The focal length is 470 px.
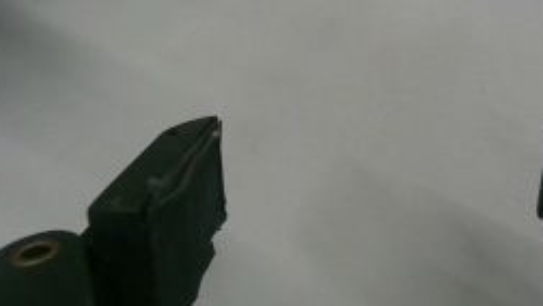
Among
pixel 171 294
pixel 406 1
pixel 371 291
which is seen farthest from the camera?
pixel 406 1

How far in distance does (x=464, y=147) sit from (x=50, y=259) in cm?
11.1

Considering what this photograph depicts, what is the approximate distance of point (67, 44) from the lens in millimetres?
182

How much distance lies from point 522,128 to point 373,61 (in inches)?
2.05

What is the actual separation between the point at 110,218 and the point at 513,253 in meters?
0.10

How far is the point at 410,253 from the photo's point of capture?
12.2cm

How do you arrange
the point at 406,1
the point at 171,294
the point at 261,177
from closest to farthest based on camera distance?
1. the point at 171,294
2. the point at 261,177
3. the point at 406,1

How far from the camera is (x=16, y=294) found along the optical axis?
0.187 ft

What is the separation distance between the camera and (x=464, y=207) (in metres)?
0.12

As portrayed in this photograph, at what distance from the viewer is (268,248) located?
0.13 meters

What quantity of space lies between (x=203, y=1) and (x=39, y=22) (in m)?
0.06

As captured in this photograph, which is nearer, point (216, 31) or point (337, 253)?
point (337, 253)

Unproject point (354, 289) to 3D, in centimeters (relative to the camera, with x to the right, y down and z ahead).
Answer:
(2.2, 3.5, 12.1)

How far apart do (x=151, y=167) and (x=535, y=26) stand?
140 mm

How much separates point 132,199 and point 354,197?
3.12 inches

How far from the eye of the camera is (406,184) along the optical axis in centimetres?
13.1

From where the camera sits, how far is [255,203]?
137mm

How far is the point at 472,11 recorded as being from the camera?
0.16 metres

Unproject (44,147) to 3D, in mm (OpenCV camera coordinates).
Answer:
(-71, -2, 160)

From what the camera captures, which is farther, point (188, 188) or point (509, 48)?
point (509, 48)

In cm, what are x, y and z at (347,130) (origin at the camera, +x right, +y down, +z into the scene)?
(2.4, -0.7, 14.3)

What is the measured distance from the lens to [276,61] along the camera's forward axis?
0.528 feet
